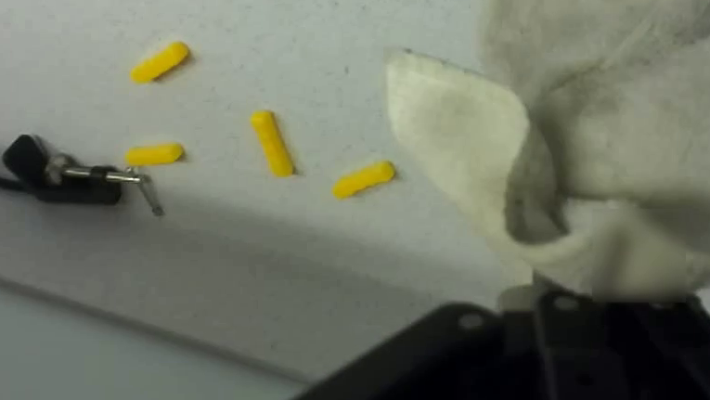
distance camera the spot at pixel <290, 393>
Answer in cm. 49.8
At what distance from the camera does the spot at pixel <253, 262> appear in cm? 59.0
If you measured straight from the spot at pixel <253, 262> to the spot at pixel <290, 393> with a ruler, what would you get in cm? 13.2
